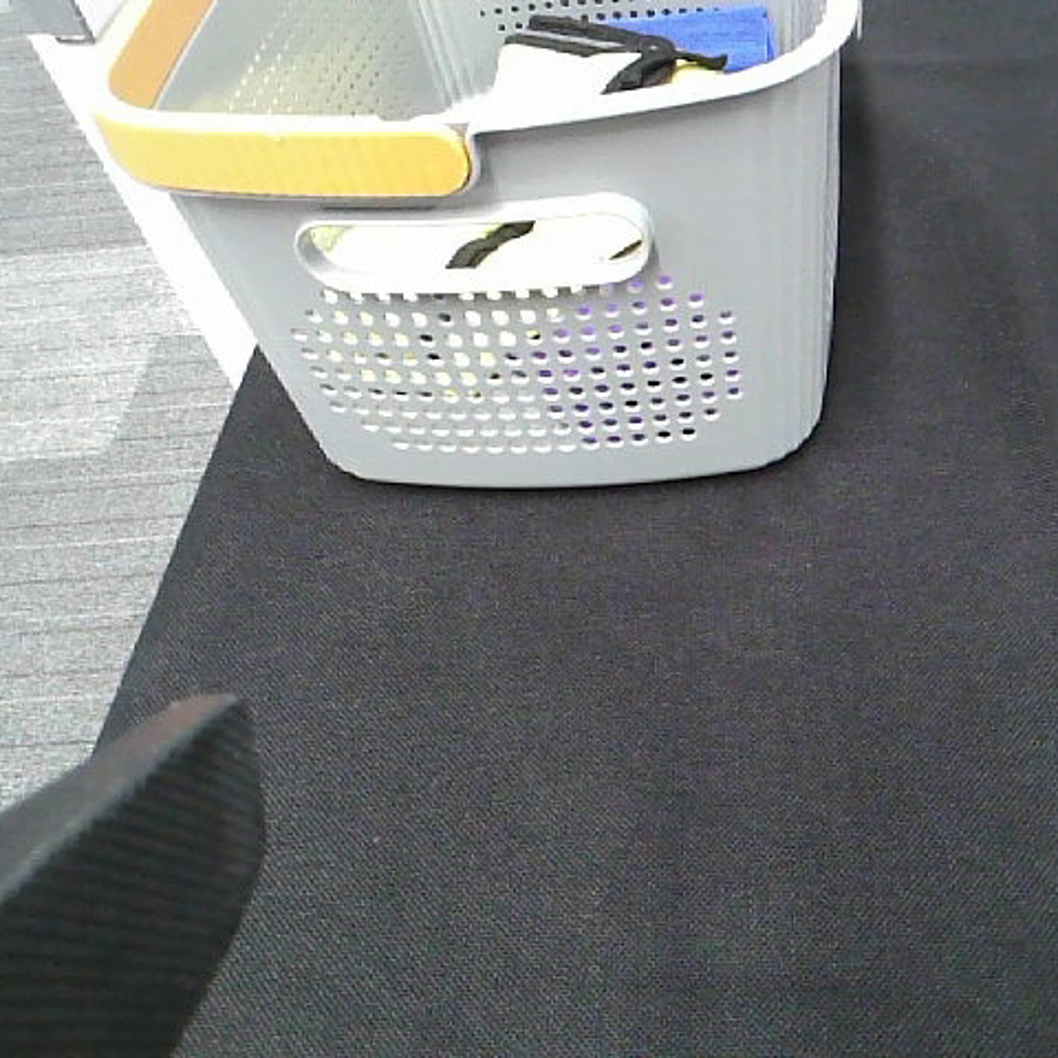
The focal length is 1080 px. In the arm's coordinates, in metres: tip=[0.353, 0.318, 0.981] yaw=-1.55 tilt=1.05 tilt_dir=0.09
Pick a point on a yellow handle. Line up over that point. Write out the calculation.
Yellow handle: pixel (281, 150)
Spot straight below the gripper: below the image
Error right in the image ≈ -0.130 m
Error up in the image ≈ 0.235 m
Image right, in the arm's axes = (cos(yaw), sin(yaw)) = (cos(-1.55), sin(-1.55)) = (0.021, -1.000)
Image up, in the arm's axes = (-sin(yaw), cos(yaw)) = (1.000, 0.021)
Move = error right × image right + error up × image up = -0.130 × (0.021, -1.000) + 0.235 × (1.000, 0.021) = (0.232, 0.135) m
Target = tip + move = (0.353, 0.318) + (0.232, 0.135) = (0.585, 0.453) m
Distance to move = √(0.232² + 0.135²) = 0.268 m
Lined up already (within 0.02 m)? 0.268 ≥ 0.02, so no
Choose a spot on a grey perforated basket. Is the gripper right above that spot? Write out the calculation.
Grey perforated basket: pixel (589, 355)
Spot straight below the gripper: below the image
Error right in the image ≈ -0.053 m
Error up in the image ≈ 0.238 m
Image right, in the arm's axes = (cos(yaw), sin(yaw)) = (cos(-1.55), sin(-1.55)) = (0.021, -1.000)
Image up, in the arm's axes = (-sin(yaw), cos(yaw)) = (1.000, 0.021)
Move = error right × image right + error up × image up = -0.053 × (0.021, -1.000) + 0.238 × (1.000, 0.021) = (0.237, 0.058) m
Target = tip + move = (0.353, 0.318) + (0.237, 0.058) = (0.590, 0.376) m
Distance to move = √(0.237² + 0.058²) = 0.244 m
Lined up (within 0.02 m)? 0.244 ≥ 0.02, so no
